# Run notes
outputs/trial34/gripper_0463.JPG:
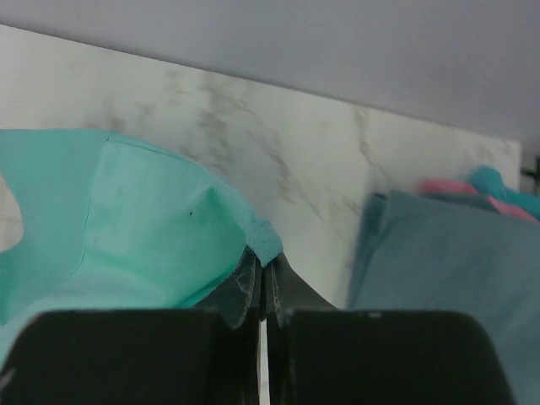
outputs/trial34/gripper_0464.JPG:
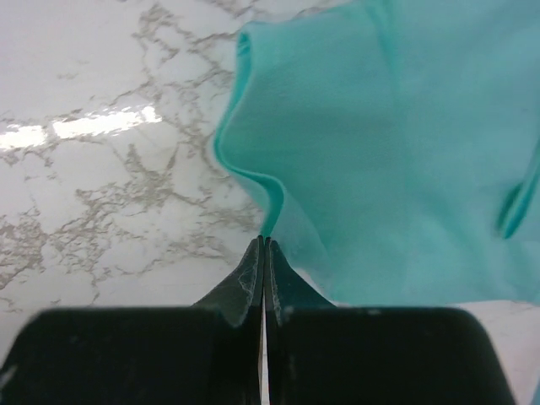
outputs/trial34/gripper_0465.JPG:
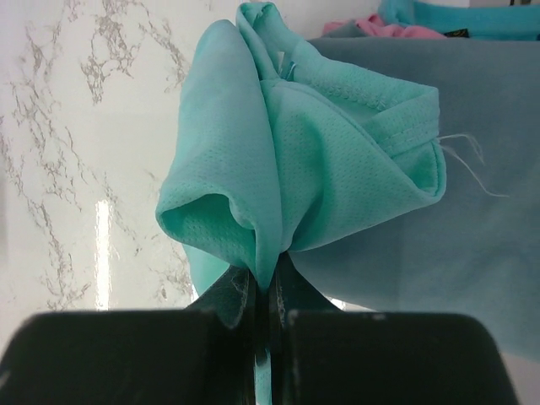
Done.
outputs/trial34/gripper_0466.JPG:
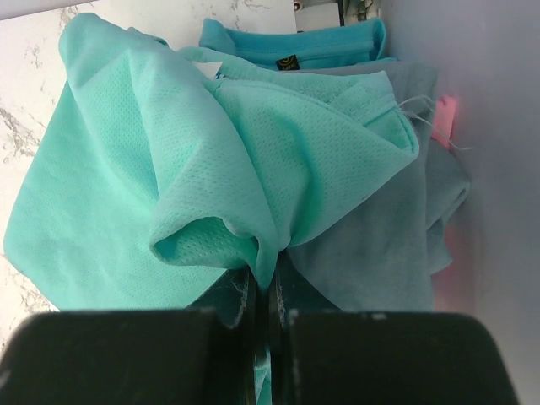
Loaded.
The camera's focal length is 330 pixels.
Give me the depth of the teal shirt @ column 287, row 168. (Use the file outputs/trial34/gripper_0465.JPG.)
13.1 cm
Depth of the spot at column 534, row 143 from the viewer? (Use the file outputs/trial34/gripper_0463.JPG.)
37.3 cm
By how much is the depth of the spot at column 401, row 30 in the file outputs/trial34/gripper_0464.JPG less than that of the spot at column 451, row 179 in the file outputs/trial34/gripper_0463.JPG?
21.5 cm
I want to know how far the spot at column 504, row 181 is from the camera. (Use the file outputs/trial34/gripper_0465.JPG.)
18.8 cm
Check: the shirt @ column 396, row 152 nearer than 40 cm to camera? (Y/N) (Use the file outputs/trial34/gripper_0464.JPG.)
Y
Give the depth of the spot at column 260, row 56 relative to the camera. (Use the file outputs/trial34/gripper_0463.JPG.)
31.8 cm
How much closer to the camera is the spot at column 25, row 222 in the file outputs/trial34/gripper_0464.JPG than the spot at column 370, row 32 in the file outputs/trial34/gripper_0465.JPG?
7.9 cm
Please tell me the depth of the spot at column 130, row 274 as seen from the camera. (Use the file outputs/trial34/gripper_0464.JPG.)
18.2 cm
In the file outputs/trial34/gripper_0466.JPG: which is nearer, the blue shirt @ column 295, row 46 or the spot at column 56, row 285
The spot at column 56, row 285
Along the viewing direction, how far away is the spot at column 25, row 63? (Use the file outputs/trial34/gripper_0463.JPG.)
33.5 cm
